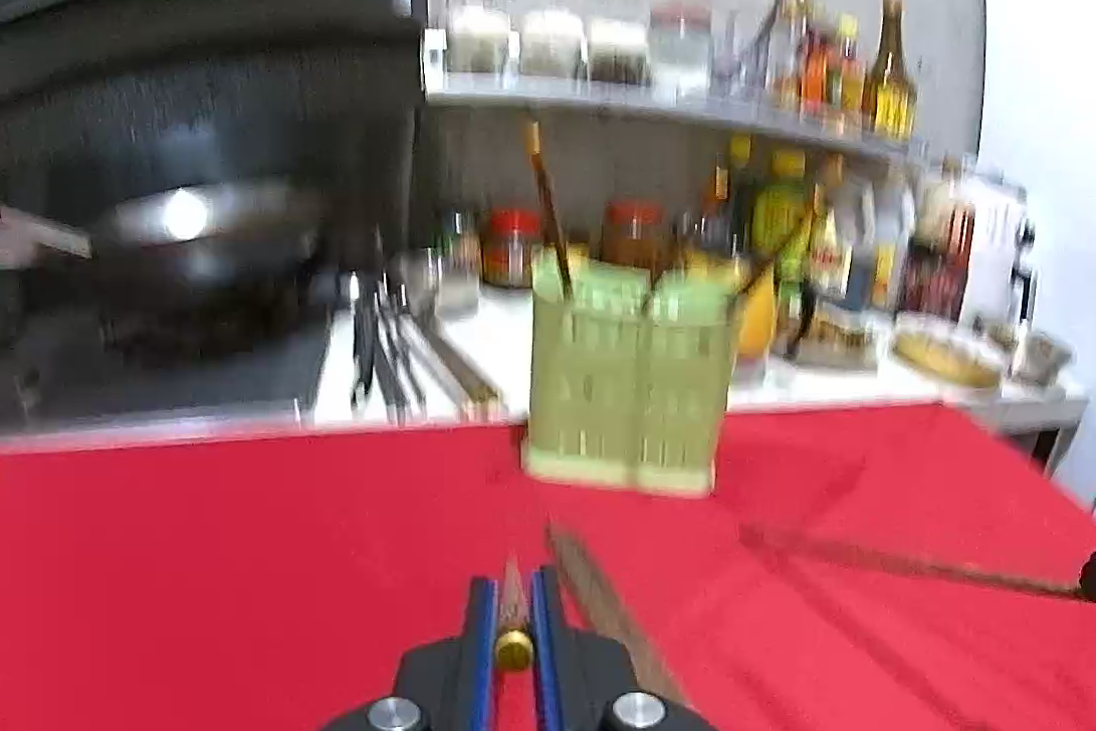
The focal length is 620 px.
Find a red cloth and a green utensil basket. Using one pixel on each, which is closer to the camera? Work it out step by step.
Red cloth: at (97, 613), depth ≈ 28.5 cm
Green utensil basket: at (628, 391), depth ≈ 40.0 cm
Compare the depths: 28.5 < 40.0
Answer: red cloth
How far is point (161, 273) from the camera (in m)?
0.497
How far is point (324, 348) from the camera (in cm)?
62.6
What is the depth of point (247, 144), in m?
0.721
